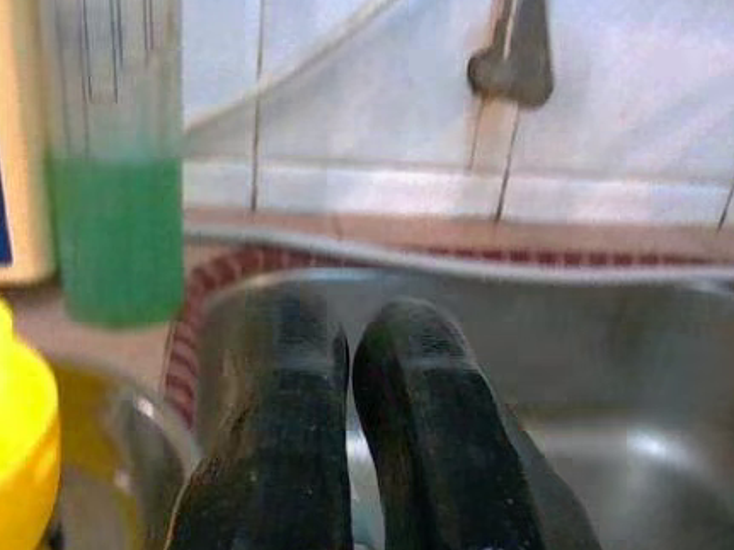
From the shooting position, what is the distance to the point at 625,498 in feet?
1.63

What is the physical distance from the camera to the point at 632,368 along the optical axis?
51.3cm

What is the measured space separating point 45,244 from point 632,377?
41.1 cm

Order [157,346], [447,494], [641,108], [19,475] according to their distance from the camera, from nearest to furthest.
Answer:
[447,494]
[19,475]
[157,346]
[641,108]

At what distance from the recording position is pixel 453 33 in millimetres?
484

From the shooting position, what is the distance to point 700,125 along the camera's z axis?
0.55m

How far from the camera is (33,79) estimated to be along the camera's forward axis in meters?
0.28

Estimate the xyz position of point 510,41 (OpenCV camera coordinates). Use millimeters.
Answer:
(87, -145, 438)

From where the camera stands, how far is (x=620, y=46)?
0.52 meters

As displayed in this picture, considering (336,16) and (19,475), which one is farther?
(336,16)

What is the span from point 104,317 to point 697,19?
18.26 inches

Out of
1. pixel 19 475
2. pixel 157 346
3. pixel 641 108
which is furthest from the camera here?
pixel 641 108

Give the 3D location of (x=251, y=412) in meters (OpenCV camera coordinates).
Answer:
(-0.012, 0.014, 0.070)

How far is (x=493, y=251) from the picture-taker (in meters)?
0.48

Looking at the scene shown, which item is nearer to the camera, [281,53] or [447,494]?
[447,494]

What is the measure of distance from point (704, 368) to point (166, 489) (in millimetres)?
424

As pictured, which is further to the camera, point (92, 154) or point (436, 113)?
point (436, 113)

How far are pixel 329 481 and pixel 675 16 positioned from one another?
1.787ft

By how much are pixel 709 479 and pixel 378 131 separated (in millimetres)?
342

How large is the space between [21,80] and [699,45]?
1.543 feet

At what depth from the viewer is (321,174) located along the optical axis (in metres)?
0.50

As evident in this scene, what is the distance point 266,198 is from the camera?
498mm

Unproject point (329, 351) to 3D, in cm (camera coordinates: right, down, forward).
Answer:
(-0.5, 0.9, 8.5)
